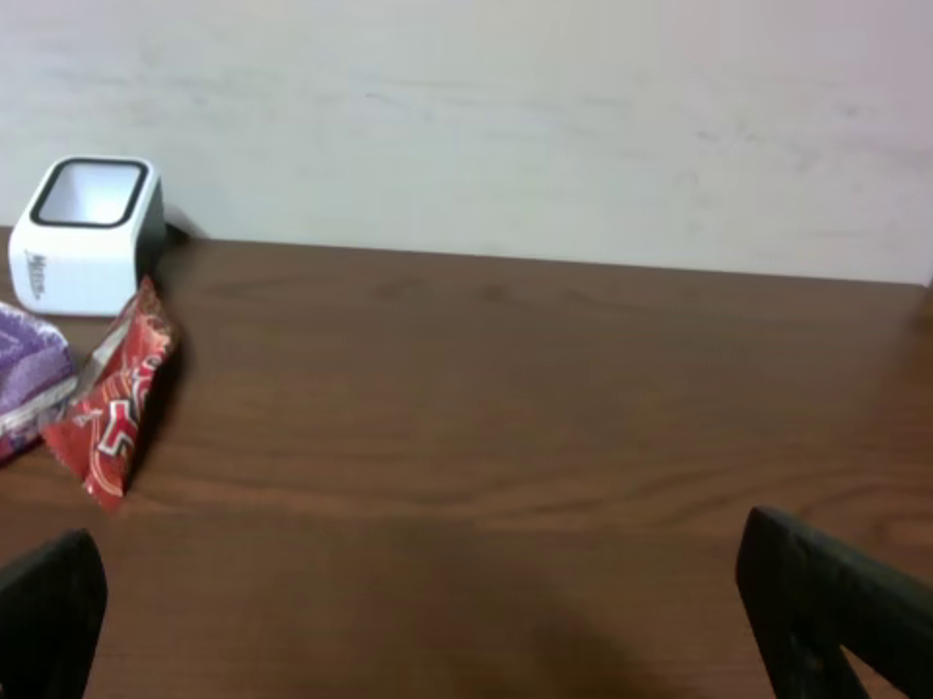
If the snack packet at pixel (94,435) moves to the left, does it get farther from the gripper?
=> yes
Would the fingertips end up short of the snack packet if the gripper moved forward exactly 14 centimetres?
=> yes
